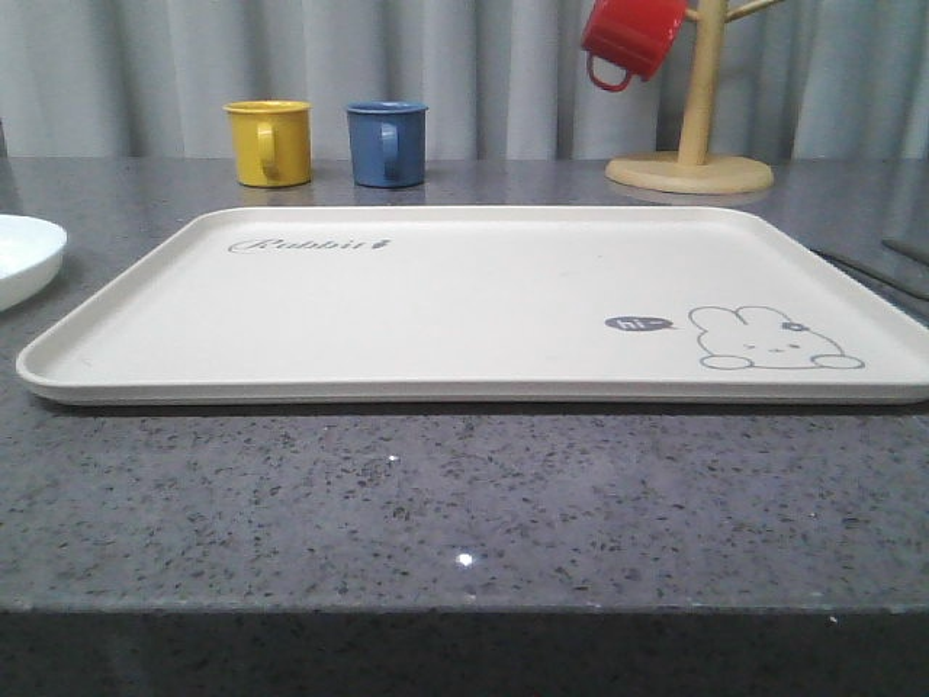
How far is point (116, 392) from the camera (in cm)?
26.5
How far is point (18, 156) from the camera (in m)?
0.78
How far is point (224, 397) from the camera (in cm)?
26.5
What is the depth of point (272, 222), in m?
0.50
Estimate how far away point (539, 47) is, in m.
0.73
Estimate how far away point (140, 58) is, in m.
0.81
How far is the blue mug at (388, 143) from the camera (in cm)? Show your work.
Edge pixels: (352, 143), (424, 143)
Actual size ≈ 6.4 cm
Size in pixels = 424 - 352 = 72 px
Focal length ≈ 710 px
Depth = focal length * actual size / size in pixels = 710 * 6.4 / 72 = 63.1 cm
